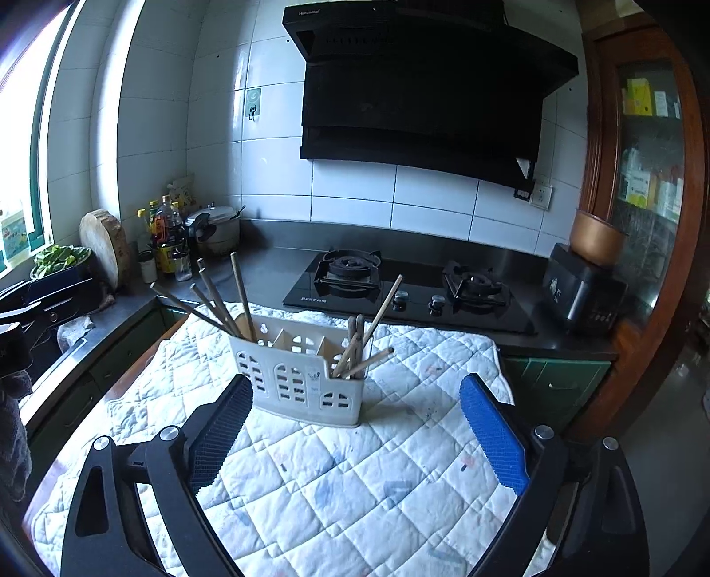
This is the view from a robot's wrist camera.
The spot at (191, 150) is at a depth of 98.1 centimetres.
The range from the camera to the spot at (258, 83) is 81.9 centimetres.
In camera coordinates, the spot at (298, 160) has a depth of 97.9 centimetres.
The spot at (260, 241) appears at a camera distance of 113.4 centimetres.
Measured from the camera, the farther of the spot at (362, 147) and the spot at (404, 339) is the spot at (362, 147).
